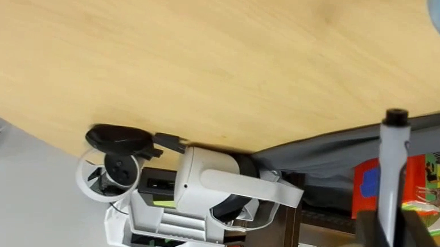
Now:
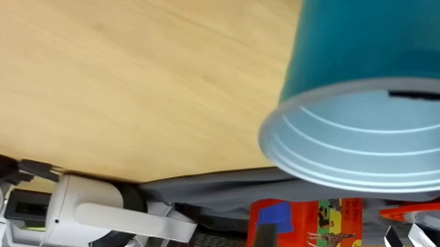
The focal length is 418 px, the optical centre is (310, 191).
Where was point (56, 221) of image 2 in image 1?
[185, 186]
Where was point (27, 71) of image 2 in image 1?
[174, 34]
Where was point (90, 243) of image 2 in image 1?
[211, 209]
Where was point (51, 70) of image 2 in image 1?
[194, 30]
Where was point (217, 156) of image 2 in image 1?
[327, 114]
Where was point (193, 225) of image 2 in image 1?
[300, 191]
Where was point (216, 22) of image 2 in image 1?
out of view
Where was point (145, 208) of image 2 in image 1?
[258, 175]
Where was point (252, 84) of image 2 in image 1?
[370, 23]
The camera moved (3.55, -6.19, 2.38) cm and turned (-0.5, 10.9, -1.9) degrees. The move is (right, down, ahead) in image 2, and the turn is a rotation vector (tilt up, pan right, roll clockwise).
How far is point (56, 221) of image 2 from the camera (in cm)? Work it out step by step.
Same point in image 1: (185, 186)
Lens distortion: small
Corrected for the turn = (185, 186) rotated by (0.5, -10.9, 1.9) degrees = (92, 176)
Disparity in y = 176 - 221 = -45 px
Pixels from centre = 176 - 191 = -15 px
Depth = (focal length × move down - pixels from centre × move ahead) / disparity = (418 × (-6.19) - (-15) × 2.38) / (-45) = (-2587.42 - (-35.7)) / (-45) = -2551.72 / (-45) = 56.7 cm
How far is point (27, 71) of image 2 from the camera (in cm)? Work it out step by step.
Same point in image 1: (174, 34)
Lens distortion: small
Corrected for the turn = (174, 34) rotated by (0.5, -10.9, 1.9) degrees = (84, 10)
Disparity in y = 10 - 71 = -61 px
Pixels from centre = 10 - 191 = -181 px
Depth = (focal length × move down - pixels from centre × move ahead) / disparity = (418 × (-6.19) - (-181) × 2.38) / (-61) = (-2587.42 - (-430.78)) / (-61) = -2156.64 / (-61) = 35.4 cm
